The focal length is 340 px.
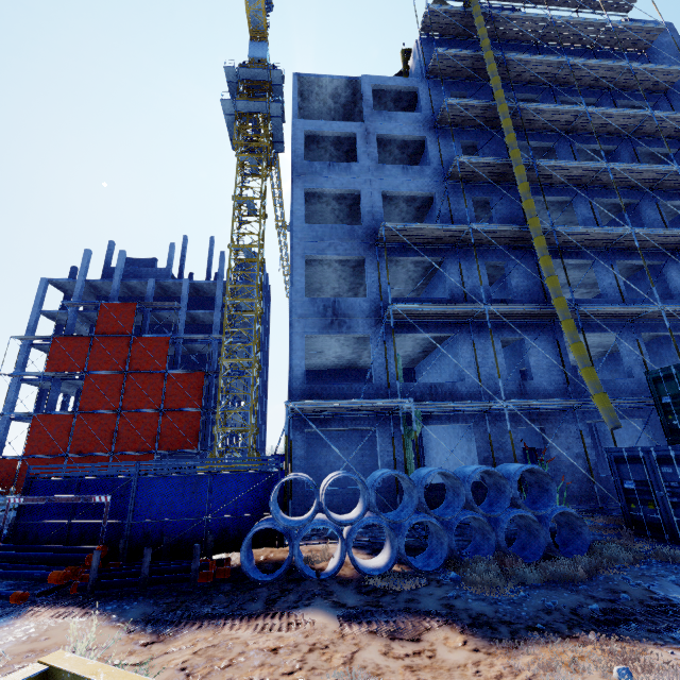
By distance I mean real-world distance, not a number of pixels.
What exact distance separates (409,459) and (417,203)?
1404cm

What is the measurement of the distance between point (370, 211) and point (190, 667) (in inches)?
674

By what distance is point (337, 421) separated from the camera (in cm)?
1371

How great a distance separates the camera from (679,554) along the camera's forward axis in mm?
7844

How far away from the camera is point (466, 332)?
1553 cm

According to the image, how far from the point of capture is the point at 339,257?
16.4m

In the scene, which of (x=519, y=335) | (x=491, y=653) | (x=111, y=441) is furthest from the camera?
(x=111, y=441)

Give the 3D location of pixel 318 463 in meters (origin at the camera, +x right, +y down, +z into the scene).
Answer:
(-1.32, 7.51, 20.62)

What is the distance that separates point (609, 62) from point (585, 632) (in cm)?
2865

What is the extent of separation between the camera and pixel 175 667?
186 inches

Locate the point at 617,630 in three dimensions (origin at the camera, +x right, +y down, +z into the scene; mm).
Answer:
(4431, 4634, 5422)

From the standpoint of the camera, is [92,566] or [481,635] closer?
[481,635]

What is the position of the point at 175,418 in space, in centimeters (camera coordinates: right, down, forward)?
(-1645, 782, 3406)

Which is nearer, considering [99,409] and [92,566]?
[92,566]

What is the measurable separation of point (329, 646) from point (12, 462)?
1601 inches

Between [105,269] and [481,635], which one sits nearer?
[481,635]

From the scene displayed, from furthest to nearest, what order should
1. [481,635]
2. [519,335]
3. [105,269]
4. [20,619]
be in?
[105,269] > [519,335] > [20,619] > [481,635]

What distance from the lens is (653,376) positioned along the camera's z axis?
40.5 ft

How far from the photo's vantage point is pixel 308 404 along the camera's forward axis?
11273mm

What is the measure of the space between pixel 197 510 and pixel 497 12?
101 feet

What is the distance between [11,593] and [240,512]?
15.7ft

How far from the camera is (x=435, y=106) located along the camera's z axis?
20234 millimetres

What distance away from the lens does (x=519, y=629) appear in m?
5.43
